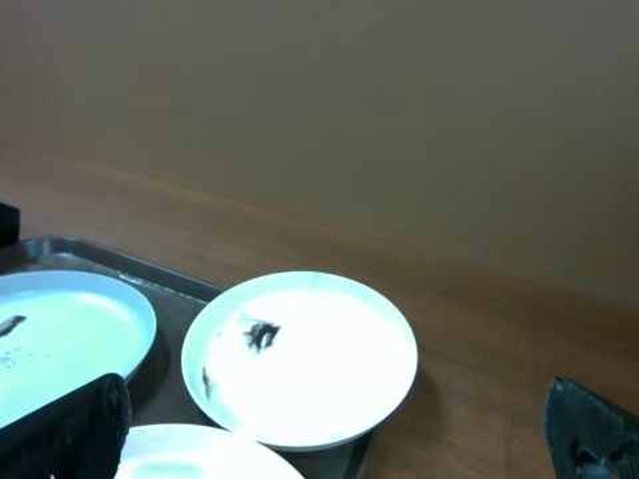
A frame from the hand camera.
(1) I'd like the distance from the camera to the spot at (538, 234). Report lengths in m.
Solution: It's 0.562 m away.
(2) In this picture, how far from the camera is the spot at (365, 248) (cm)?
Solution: It's 61.1 cm away.
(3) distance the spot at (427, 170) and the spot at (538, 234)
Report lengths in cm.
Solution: I'd say 16.9 cm.
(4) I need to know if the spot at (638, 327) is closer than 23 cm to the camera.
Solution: no
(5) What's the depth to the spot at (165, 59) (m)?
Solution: The camera is 0.649 m from the spot at (165, 59).
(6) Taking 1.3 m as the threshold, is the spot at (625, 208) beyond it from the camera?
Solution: no
